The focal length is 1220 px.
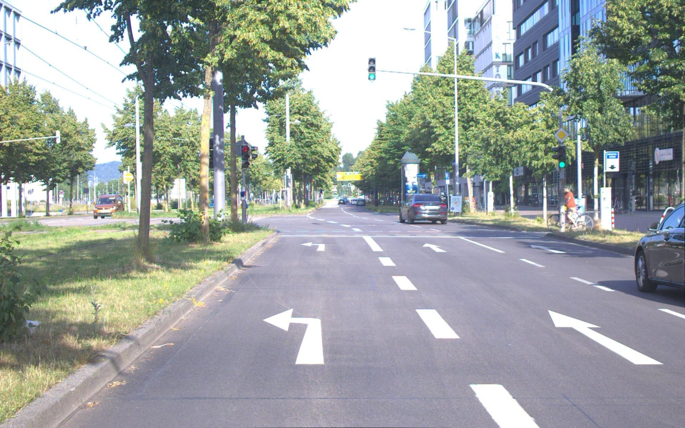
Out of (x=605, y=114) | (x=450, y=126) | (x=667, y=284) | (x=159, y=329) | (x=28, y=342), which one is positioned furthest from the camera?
(x=450, y=126)

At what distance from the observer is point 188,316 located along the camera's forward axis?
45.5 ft

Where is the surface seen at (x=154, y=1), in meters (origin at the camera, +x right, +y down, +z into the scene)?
(-2.87, -3.20, 18.88)

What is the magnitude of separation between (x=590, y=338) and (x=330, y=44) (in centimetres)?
1792

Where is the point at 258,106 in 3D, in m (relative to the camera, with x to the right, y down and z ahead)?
(-2.82, -3.53, 41.96)

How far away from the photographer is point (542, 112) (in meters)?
49.3

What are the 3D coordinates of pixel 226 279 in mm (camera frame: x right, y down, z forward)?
(-1755, 1073, 18841)

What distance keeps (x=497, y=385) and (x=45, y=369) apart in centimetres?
350

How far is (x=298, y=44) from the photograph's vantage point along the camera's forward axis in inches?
1173

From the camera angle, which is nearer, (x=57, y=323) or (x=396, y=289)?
(x=57, y=323)

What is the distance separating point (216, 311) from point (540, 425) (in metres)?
7.71

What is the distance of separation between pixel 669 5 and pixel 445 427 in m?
23.0

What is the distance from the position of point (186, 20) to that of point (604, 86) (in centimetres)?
2403

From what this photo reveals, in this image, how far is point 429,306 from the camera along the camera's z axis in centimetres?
1602

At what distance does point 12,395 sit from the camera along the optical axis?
791cm

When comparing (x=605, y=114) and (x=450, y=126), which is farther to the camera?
(x=450, y=126)

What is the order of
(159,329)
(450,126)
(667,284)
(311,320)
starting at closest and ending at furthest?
(159,329) → (311,320) → (667,284) → (450,126)

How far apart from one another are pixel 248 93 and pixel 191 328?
24746 millimetres

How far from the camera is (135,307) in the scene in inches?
549

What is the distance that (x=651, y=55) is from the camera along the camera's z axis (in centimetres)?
3077

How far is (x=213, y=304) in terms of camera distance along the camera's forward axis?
1612cm

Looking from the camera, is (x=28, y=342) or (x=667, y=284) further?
(x=667, y=284)

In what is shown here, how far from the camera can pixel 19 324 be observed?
10611 millimetres
